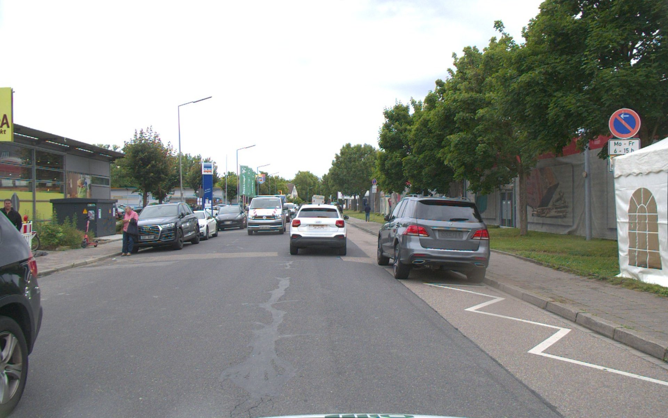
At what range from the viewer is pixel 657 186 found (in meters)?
10.1

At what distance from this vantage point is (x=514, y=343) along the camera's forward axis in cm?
656

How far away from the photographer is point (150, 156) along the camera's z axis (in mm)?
37193

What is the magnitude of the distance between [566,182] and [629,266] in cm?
1445

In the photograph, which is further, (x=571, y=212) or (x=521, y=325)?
(x=571, y=212)

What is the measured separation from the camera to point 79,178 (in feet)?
113

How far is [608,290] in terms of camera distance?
1005 cm

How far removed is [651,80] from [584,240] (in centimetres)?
867

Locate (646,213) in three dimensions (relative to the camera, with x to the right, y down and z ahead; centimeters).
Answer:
(572, 14, 1048)

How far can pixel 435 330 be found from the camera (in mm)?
7141

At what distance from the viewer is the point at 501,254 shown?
57.0 feet

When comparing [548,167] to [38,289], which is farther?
[548,167]

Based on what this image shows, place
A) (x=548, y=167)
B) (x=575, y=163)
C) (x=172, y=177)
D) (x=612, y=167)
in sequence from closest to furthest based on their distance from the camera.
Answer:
(x=612, y=167), (x=575, y=163), (x=548, y=167), (x=172, y=177)

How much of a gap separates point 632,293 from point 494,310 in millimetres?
2820

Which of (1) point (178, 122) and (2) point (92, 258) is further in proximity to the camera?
(1) point (178, 122)

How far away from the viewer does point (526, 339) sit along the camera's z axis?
6784 mm

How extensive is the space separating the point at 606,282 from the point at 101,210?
24.5 metres

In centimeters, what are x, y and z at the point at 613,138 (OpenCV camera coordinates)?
(559, -130, 1146)

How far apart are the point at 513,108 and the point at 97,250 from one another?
1530 cm

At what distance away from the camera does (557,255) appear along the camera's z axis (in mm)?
15391

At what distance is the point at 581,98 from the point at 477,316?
27.4 ft

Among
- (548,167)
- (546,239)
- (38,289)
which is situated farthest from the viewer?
(548,167)

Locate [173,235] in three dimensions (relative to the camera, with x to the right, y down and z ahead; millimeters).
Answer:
(-5972, 1032, 20260)
